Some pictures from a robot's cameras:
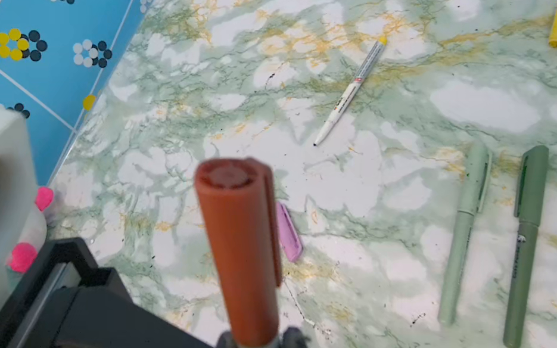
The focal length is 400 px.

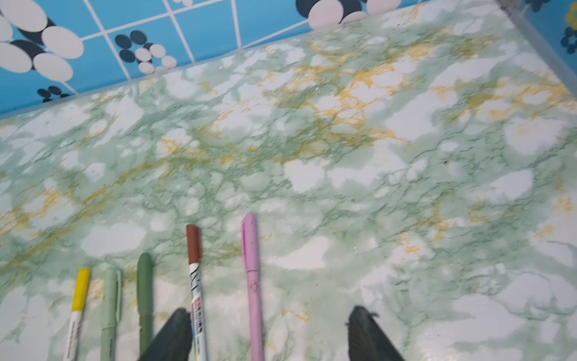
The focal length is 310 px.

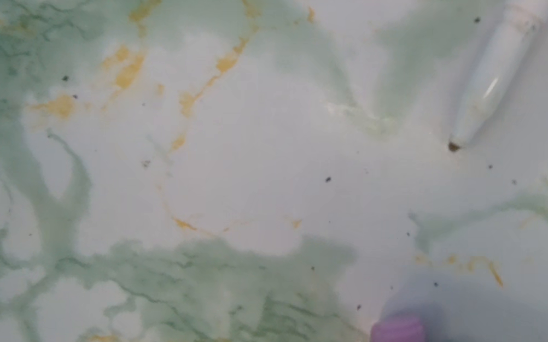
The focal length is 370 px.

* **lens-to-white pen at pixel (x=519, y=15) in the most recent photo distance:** 6.3 cm
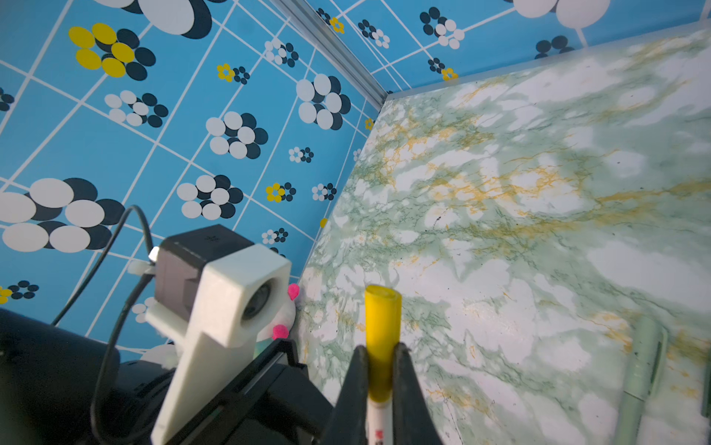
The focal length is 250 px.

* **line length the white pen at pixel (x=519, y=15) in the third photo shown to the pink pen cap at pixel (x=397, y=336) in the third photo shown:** 7.3 cm
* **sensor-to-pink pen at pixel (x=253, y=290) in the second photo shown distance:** 30.5 cm
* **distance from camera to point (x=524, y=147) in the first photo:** 33.1 cm
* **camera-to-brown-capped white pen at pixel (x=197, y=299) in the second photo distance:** 31.0 cm
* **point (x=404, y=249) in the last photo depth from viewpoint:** 41.6 cm
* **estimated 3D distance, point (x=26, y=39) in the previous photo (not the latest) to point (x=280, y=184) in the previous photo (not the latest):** 10.8 cm
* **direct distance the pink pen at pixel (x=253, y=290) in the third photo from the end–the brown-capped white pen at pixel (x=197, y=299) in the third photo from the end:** 5.8 cm
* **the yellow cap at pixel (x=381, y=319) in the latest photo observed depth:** 8.1 cm
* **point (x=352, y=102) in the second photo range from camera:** 38.9 cm
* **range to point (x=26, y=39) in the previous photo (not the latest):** 16.0 cm
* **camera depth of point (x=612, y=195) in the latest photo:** 25.0 cm
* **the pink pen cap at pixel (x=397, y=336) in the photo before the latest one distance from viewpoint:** 8.3 cm
